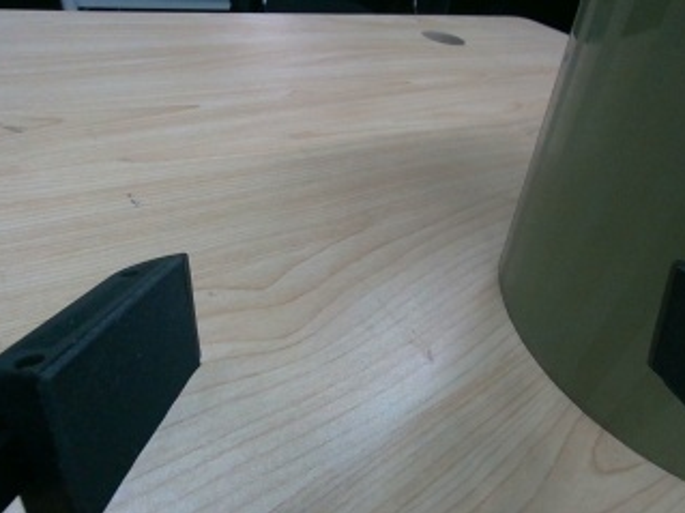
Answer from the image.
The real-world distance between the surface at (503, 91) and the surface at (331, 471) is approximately 365 mm.
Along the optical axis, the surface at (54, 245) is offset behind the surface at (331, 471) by 56 mm.
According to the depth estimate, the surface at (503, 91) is 396 mm from the camera.
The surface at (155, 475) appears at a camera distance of 124 mm.
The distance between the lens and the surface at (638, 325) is 117 mm.
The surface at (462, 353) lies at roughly 166 mm from the camera.
